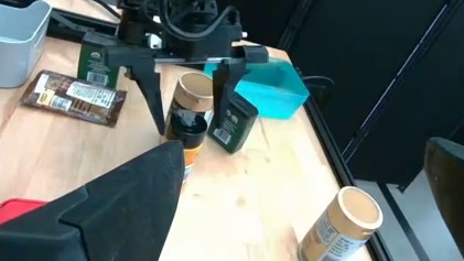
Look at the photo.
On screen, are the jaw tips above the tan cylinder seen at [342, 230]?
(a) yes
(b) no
(a)
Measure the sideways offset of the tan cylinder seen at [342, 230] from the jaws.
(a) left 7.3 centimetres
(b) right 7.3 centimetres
(b)
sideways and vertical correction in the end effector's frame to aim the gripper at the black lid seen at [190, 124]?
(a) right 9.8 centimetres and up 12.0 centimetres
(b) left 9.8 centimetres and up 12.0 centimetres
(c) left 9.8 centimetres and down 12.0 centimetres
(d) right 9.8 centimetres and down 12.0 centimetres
(c)
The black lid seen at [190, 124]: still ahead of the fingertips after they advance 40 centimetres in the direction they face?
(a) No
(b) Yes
(a)
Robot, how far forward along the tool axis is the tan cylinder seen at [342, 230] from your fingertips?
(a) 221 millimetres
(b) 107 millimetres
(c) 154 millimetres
(a)
